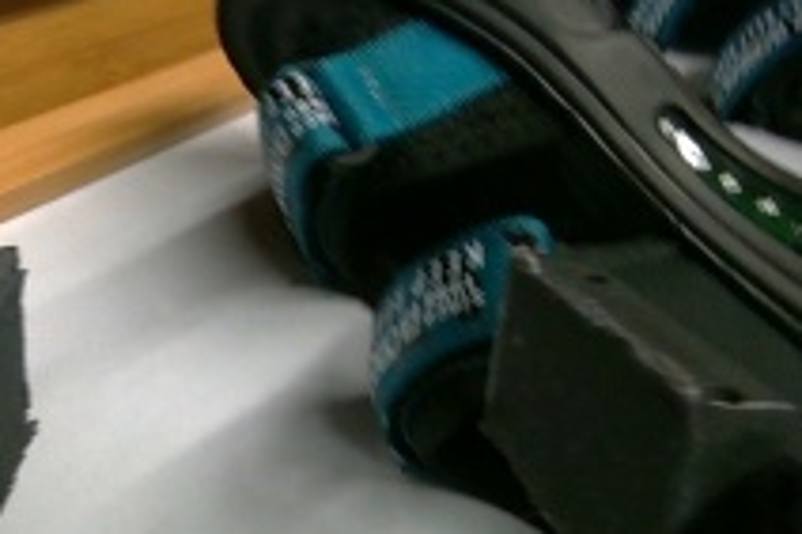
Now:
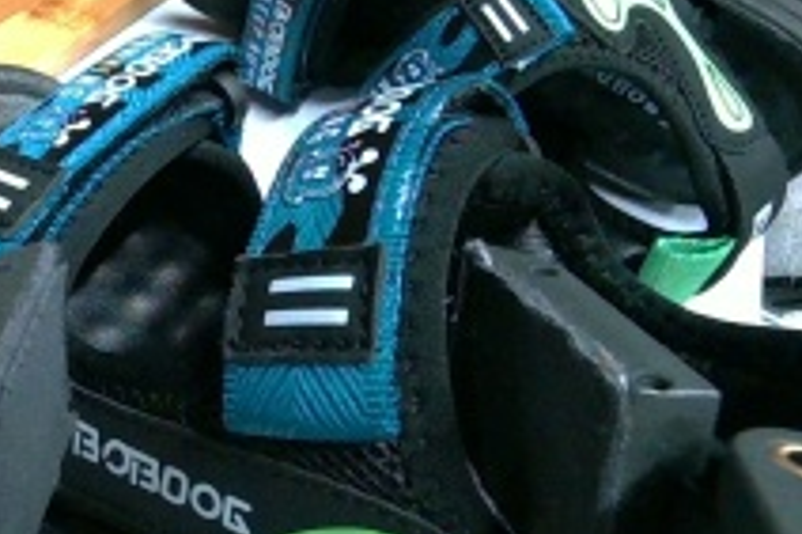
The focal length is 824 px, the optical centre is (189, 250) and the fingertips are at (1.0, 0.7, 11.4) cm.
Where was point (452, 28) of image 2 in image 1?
out of view
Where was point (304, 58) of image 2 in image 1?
[689, 10]
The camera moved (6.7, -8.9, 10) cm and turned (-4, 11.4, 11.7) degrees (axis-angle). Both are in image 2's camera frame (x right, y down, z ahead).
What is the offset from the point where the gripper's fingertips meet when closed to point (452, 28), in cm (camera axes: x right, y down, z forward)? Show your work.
Same point in image 1: out of view, so can't triangulate
Estimated depth ≈ 17.8 cm
Right of the camera = (x − centre x) × depth / focal length = (452 − 189) × 17.8 / 824 = 5.7 cm
Down from the camera = (y − centre y) × depth / focal length = (28 − 250) × 17.8 / 824 = -4.8 cm
Offset = (right, down, depth) − fingertips = (5.7, -4.8, 17.8) − (1.0, 0.7, 11.4) = (4.7, -5.5, 6.4) cm
Would closing now pinch that exact spot? no
